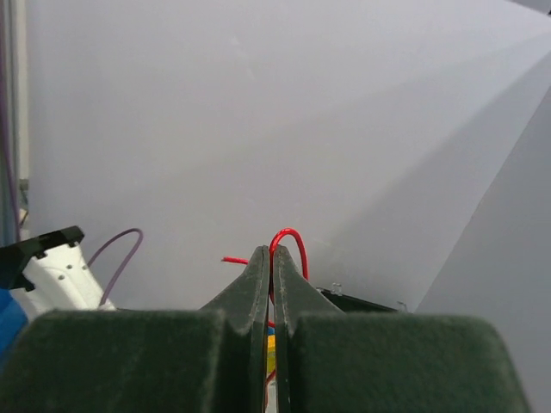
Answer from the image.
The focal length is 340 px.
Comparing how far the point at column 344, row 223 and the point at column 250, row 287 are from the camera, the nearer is the point at column 250, row 287.
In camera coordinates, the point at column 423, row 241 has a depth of 34.5 inches.
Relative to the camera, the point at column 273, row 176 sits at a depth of 30.9 inches.
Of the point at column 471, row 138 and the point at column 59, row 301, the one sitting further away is the point at column 471, row 138.
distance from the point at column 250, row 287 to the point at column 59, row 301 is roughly 19.7 inches
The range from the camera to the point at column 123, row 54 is 25.7 inches.
